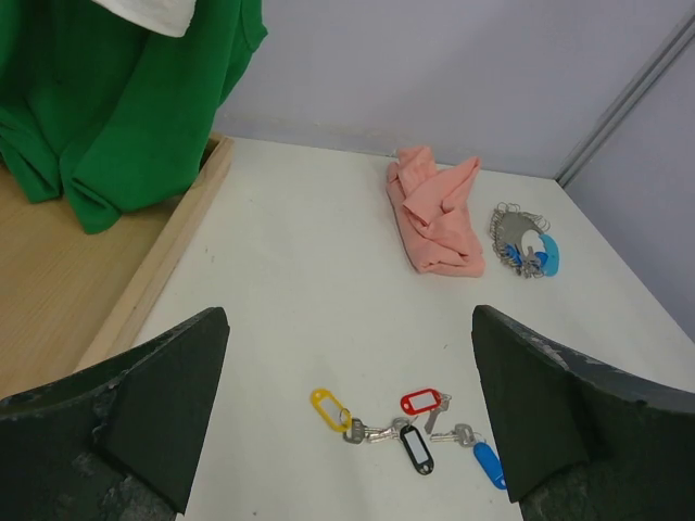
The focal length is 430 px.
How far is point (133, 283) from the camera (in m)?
0.37
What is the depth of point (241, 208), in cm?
55.3
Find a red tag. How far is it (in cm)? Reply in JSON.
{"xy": [418, 402], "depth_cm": 45.0}
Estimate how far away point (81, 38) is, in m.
0.42
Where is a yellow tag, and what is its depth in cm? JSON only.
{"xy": [339, 418], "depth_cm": 40.8}
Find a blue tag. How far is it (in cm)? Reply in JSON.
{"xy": [485, 456], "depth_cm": 43.2}
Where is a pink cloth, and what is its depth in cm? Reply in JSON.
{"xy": [428, 198], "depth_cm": 62.4}
